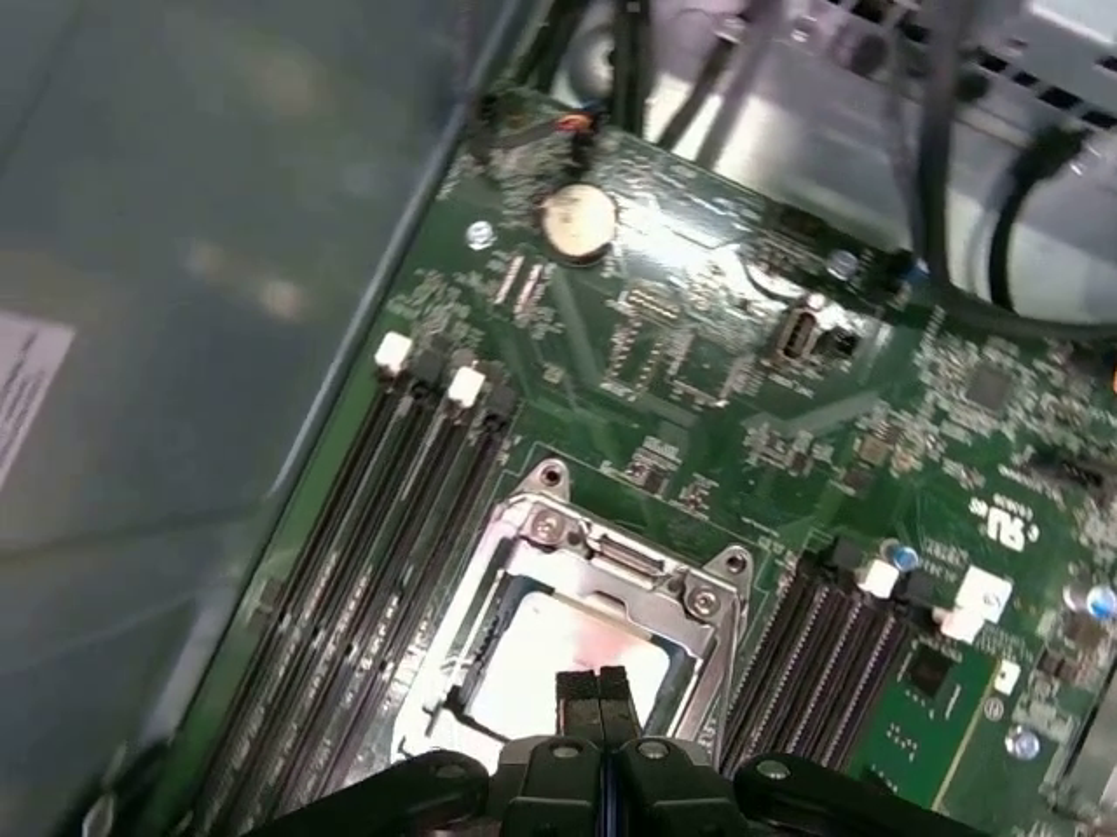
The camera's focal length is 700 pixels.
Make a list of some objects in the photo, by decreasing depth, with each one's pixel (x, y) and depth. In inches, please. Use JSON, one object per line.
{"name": "black cable", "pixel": [568, 25], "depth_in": 8.2}
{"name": "black cable", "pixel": [716, 61], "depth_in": 8.2}
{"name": "black cable", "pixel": [543, 37], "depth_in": 8.2}
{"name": "black cable", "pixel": [1051, 149], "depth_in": 7.9}
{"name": "black cable", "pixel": [632, 60], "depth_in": 7.9}
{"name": "green circuit board", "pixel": [737, 365], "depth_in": 7.5}
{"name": "black memory slot", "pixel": [431, 569], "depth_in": 7.4}
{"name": "black memory slot", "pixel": [297, 593], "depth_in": 7.4}
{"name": "black memory slot", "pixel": [356, 635], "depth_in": 7.4}
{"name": "black memory slot", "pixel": [404, 445], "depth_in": 7.4}
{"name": "black memory slot", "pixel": [794, 607], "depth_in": 7.3}
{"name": "black memory slot", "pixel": [814, 640], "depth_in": 7.3}
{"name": "black memory slot", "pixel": [821, 658], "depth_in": 7.3}
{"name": "black memory slot", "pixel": [824, 710], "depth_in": 7.3}
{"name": "black memory slot", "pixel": [894, 632], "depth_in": 7.2}
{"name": "black cable", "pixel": [936, 81], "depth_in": 5.2}

